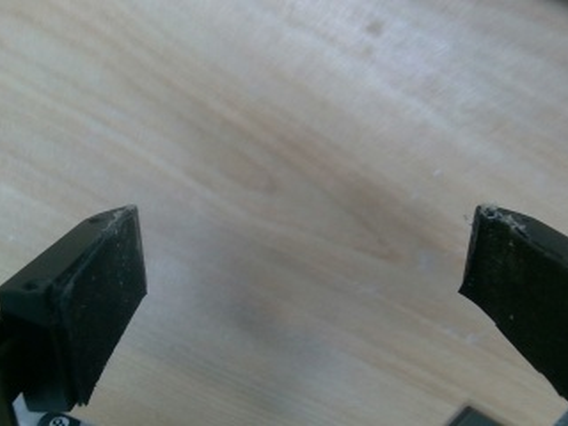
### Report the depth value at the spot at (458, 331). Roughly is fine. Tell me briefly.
Looks like 148 mm.

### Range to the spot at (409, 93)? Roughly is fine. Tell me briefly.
Maybe 124 mm.

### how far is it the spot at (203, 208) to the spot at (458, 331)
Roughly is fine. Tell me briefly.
Straight line: 107 mm.

